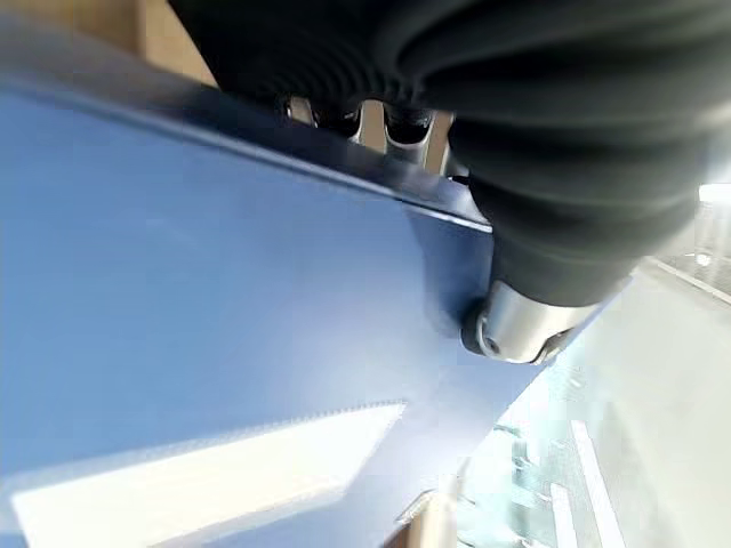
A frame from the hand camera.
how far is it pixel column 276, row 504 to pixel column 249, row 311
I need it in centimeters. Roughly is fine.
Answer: 9 centimeters
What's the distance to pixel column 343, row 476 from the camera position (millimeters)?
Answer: 139 millimeters
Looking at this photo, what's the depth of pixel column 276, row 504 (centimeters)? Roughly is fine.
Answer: 13 centimeters
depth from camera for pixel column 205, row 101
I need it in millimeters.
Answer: 68 millimeters
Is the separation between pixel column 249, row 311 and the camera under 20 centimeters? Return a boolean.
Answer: true
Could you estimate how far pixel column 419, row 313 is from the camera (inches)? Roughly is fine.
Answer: 4 inches
